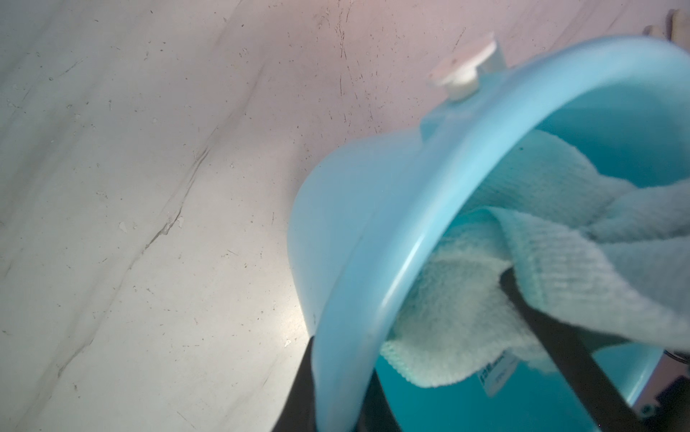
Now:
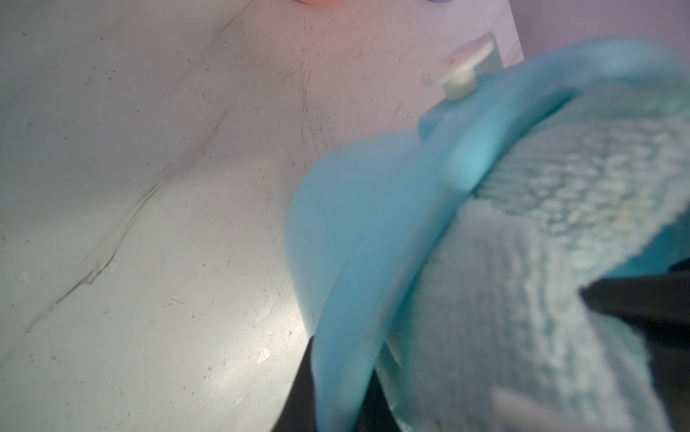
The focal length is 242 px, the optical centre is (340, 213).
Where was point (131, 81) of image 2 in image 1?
[178, 49]
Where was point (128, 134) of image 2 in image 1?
[180, 102]
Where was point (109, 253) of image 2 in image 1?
[177, 209]
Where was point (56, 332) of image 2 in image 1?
[148, 270]
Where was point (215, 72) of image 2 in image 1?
[250, 27]
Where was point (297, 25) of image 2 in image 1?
out of view
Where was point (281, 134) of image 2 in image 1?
[318, 86]
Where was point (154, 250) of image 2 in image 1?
[210, 207]
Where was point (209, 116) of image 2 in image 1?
[247, 76]
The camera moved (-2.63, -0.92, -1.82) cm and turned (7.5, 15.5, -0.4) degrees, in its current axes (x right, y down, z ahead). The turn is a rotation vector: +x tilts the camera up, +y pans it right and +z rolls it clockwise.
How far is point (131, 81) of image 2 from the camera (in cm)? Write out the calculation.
Same point in image 1: (178, 49)
Lens distortion: small, but non-square pixels can throw off triangulation
Depth ≈ 22.5 cm
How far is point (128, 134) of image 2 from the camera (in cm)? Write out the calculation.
Same point in image 1: (180, 102)
Lens distortion: small
Without the rotation = (180, 102) rotated by (-7.5, -15.5, 0.4) degrees = (78, 114)
Parallax in x = 78 - 128 = -50 px
Pixels from centre = 78 - 340 = -262 px
Depth = (focal length × move right - pixels from centre × move ahead) / parallax = (242 × (-2.63) - (-262) × (-1.82)) / (-50) = (-636.46 - 476.84) / (-50) = -1113.3 / (-50) = 22.3 cm
